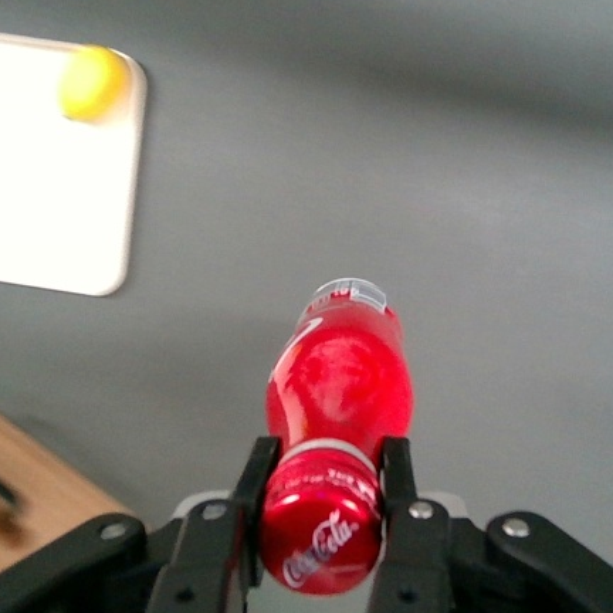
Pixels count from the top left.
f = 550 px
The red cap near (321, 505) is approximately 2.5 centimeters in width.
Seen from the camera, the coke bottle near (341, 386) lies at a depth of 15.8 centimeters.
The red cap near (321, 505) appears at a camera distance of 11.1 centimeters.
